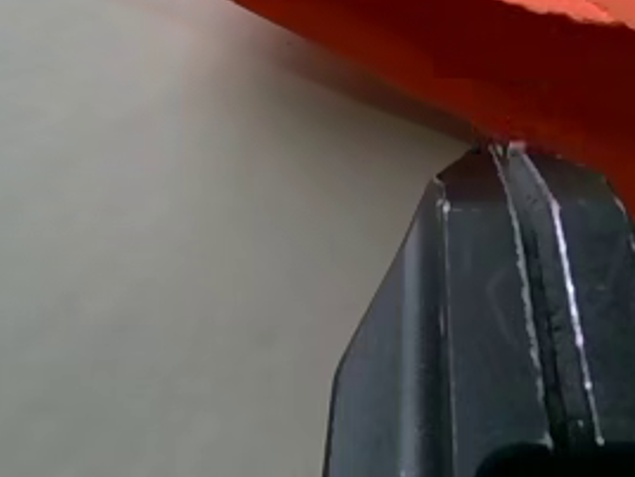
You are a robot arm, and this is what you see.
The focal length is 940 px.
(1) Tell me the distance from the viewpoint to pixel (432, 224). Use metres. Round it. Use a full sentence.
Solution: The z-distance from the camera to pixel (432, 224) is 0.07 metres.
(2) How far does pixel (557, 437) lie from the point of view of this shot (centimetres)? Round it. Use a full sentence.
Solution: The distance between the lens and pixel (557, 437) is 6 centimetres.
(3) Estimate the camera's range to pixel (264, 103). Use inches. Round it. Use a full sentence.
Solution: The z-distance from the camera to pixel (264, 103) is 5 inches.
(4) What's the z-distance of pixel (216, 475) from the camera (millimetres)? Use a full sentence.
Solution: The estimated depth of pixel (216, 475) from the camera is 106 millimetres.
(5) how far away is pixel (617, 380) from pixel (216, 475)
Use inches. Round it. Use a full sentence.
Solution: The distance from pixel (216, 475) to pixel (617, 380) is 2 inches.
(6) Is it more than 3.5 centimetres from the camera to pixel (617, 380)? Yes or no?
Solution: yes
